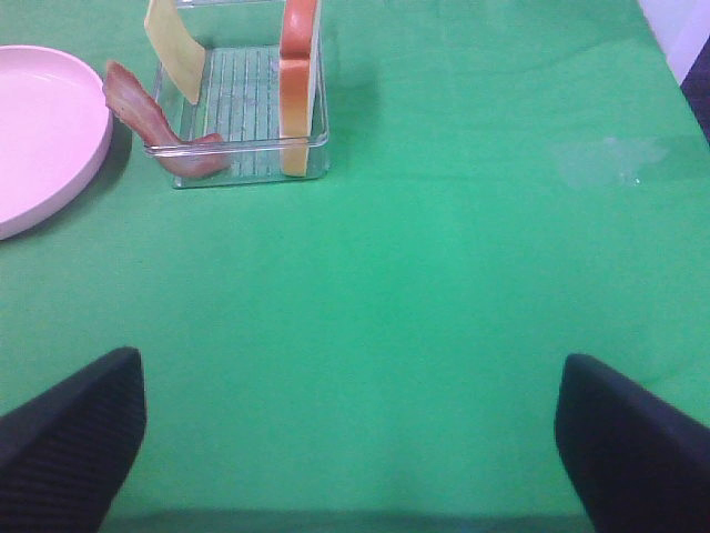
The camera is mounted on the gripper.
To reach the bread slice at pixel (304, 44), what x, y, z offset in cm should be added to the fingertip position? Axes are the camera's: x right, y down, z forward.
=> [-3.2, -15.8, 22.9]
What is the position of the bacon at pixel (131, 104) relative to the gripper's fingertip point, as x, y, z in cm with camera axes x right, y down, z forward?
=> [-15.1, -12.7, 25.6]
